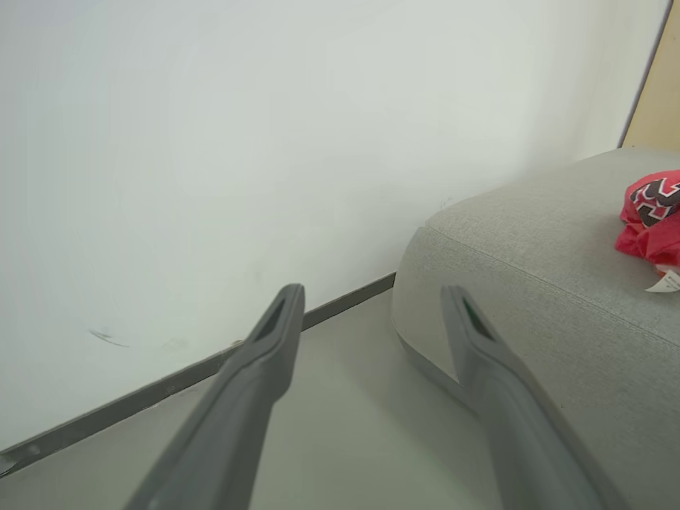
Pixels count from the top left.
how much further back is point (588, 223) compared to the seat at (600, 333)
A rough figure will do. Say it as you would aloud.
twelve centimetres
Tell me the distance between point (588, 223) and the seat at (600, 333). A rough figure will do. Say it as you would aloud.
nineteen centimetres
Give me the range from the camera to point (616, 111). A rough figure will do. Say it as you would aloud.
one hundred forty-one centimetres
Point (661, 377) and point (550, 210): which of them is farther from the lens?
point (550, 210)
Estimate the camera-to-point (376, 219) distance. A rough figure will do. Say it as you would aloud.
eighty-five centimetres
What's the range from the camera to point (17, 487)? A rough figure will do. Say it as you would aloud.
fifty-five centimetres
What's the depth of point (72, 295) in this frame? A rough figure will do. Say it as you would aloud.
fifty-five centimetres
